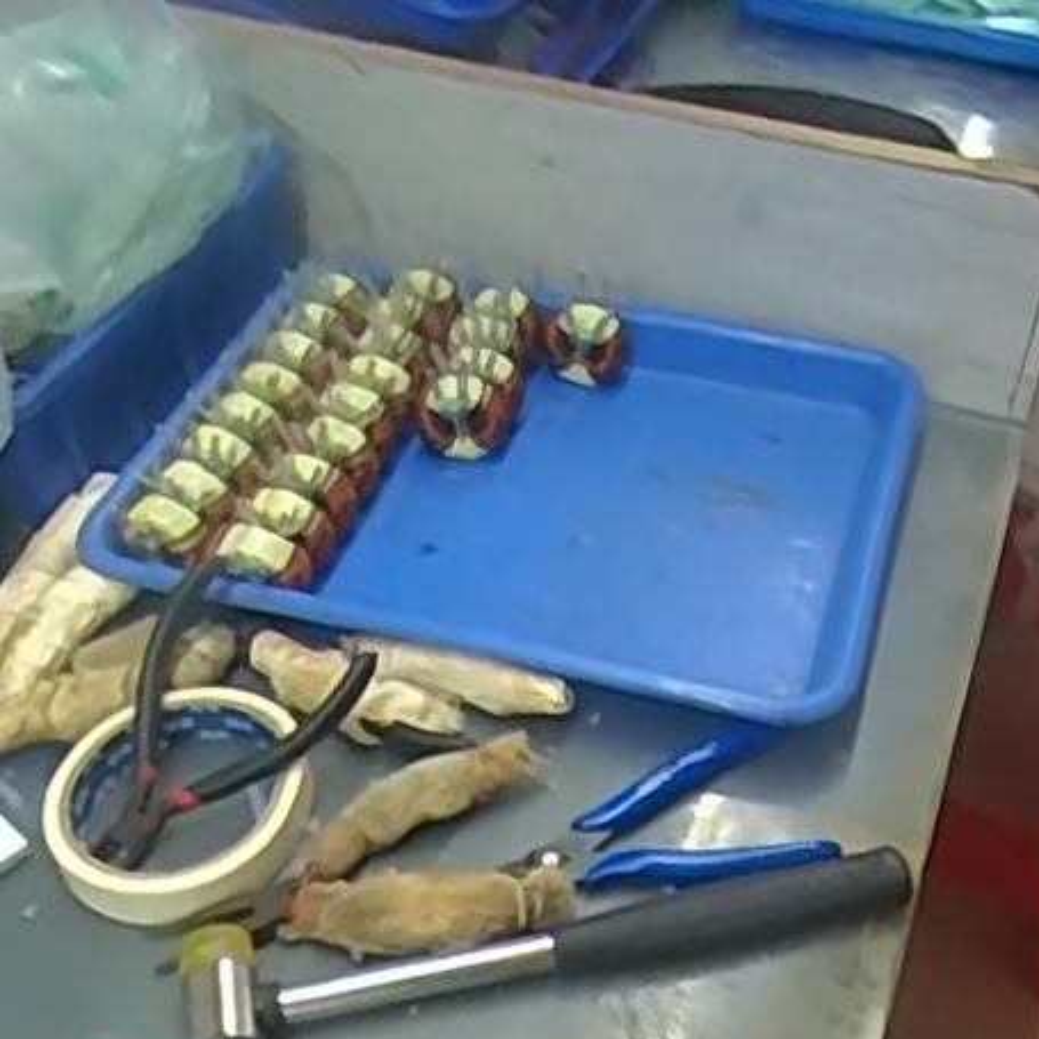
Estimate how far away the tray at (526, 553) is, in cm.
63.1
